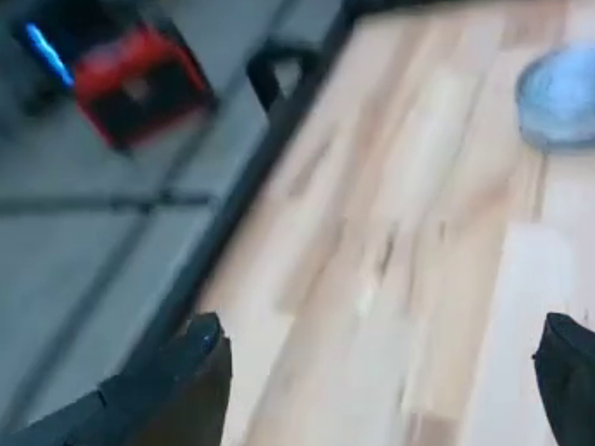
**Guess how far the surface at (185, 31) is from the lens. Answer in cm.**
Approx. 347 cm

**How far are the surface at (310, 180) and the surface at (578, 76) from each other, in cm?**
Approx. 23 cm

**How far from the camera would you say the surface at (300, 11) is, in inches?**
Approx. 118 in

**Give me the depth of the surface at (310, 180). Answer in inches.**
Approx. 20 in

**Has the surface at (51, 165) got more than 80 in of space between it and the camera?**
Yes

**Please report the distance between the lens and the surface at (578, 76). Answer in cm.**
Approx. 41 cm

